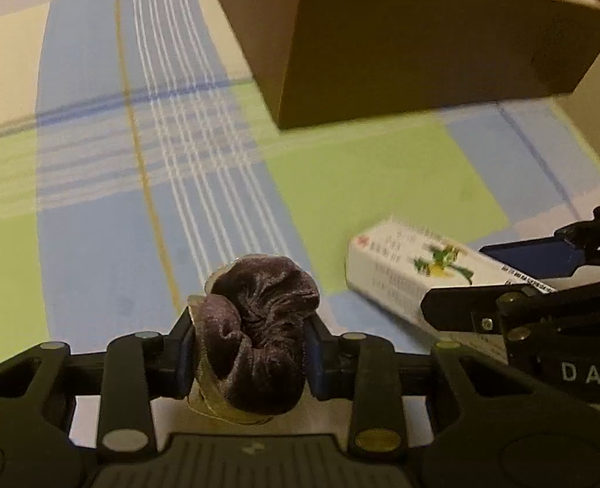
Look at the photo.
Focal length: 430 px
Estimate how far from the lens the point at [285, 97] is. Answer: Approximately 25.8 centimetres.
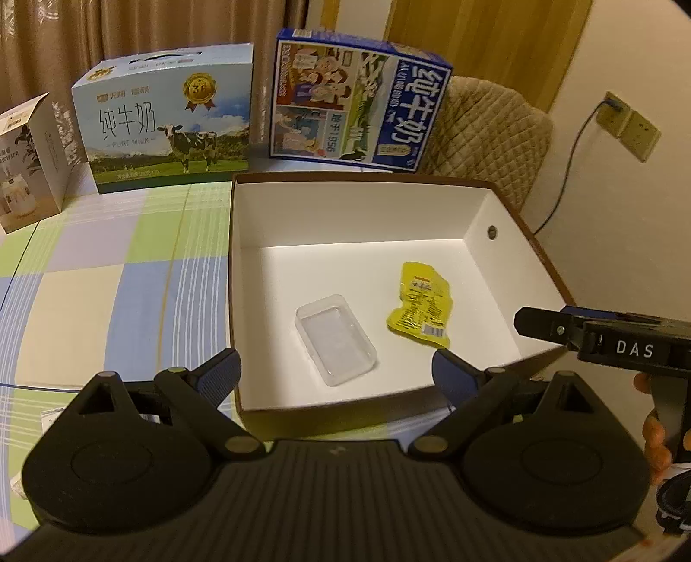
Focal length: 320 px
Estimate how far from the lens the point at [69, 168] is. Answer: Approximately 43.4 centimetres.
